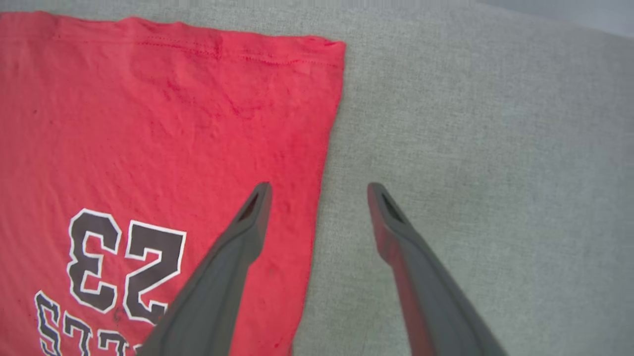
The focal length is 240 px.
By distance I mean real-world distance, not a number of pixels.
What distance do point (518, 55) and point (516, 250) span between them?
0.16 meters

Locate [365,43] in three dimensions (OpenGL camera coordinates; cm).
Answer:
(3.9, 10.4, -19.1)

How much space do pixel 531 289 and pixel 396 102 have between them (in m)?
0.20

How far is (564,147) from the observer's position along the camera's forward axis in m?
0.19

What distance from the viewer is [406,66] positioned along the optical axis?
19.0cm

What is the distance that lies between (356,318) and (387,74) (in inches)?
7.77

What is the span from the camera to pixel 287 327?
0.640 feet

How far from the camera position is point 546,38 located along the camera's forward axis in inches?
7.50

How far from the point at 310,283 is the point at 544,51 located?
0.27 metres

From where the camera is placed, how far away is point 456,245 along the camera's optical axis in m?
0.19

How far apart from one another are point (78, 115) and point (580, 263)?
1.438ft

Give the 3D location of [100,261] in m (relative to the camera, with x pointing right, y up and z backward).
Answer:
(-0.177, -0.071, -0.193)

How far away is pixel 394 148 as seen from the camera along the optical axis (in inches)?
7.43

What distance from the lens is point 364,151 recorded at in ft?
0.62

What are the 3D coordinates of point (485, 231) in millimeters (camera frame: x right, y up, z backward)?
(137, -46, -192)

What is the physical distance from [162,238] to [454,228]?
233mm

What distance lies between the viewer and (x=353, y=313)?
19.4 centimetres

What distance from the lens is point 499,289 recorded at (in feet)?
0.64
